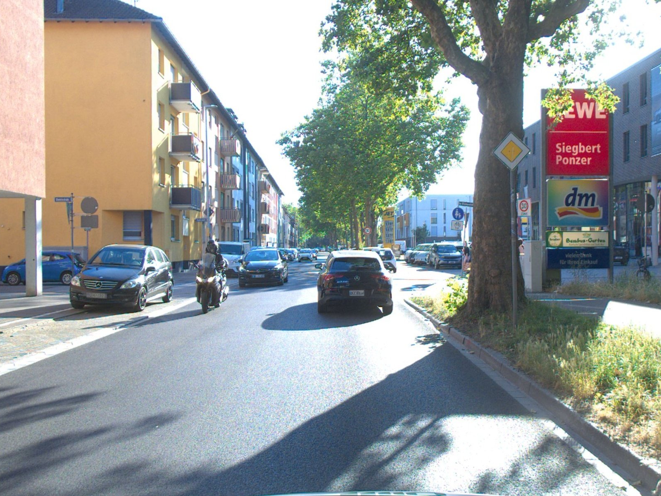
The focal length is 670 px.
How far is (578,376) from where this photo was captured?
6399mm

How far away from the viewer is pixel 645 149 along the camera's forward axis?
141ft

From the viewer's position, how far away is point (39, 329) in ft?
44.7

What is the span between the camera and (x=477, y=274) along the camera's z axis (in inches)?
480

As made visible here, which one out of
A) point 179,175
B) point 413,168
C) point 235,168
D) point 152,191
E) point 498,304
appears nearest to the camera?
point 498,304

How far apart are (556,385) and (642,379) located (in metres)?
0.84

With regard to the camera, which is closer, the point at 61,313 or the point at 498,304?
the point at 498,304

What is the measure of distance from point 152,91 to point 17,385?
1110 inches

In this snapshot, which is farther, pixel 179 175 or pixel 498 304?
pixel 179 175

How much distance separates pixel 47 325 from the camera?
1413 centimetres

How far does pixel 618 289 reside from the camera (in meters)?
16.9

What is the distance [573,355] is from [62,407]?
537 centimetres

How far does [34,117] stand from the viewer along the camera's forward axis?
20679 mm

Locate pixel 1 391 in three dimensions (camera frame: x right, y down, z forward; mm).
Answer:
(-3743, 1554, 7770)

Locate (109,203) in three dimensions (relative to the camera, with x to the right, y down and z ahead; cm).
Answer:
(-1119, -216, 3424)

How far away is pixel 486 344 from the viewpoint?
32.1ft

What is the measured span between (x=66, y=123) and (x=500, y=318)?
29130 mm

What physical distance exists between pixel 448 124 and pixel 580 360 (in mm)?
45361

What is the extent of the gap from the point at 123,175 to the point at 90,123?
300 cm

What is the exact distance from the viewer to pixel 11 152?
756 inches

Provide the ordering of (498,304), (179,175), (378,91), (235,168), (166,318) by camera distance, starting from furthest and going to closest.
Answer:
(235,168), (179,175), (378,91), (166,318), (498,304)

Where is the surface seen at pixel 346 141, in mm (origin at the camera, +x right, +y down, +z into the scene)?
(1235, -7711, 50828)
